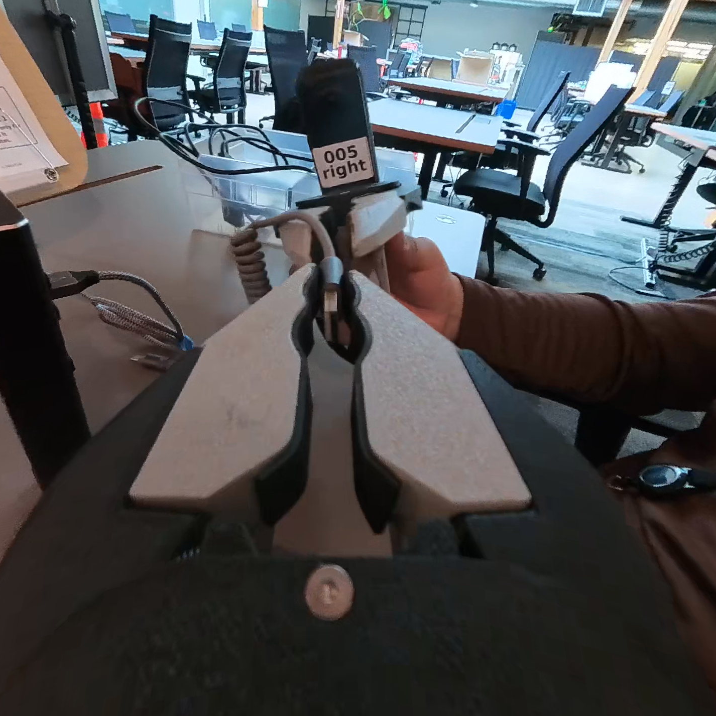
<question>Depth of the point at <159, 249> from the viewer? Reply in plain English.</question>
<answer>The point at <159, 249> lies at roughly 0.455 m from the camera.</answer>
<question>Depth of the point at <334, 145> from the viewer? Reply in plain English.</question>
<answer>The point at <334, 145> lies at roughly 0.266 m from the camera.</answer>
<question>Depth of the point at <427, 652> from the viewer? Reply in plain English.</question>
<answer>The point at <427, 652> lies at roughly 0.050 m from the camera.</answer>
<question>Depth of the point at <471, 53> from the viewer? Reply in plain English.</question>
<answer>The point at <471, 53> lies at roughly 4.022 m from the camera.</answer>
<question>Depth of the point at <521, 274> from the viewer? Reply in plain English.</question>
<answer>The point at <521, 274> lies at roughly 2.375 m from the camera.</answer>
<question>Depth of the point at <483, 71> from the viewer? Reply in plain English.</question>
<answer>The point at <483, 71> lies at roughly 4.105 m from the camera.</answer>
